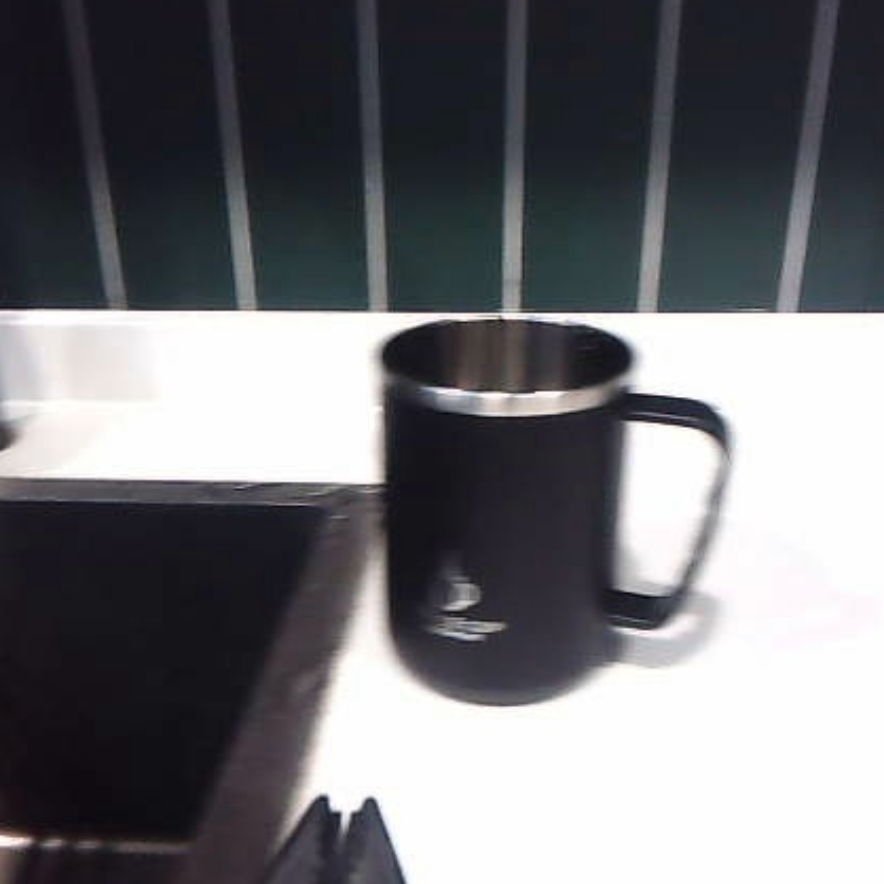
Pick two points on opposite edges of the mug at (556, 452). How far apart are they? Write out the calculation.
True size: about 12.3 cm
Edges: (553, 323), (562, 688)
Apparent size = sqrt((562 - 553)^2 + (688 - 323)^2) = 365 px
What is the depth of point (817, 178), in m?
0.510
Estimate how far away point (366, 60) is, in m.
0.501
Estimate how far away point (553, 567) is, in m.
0.294
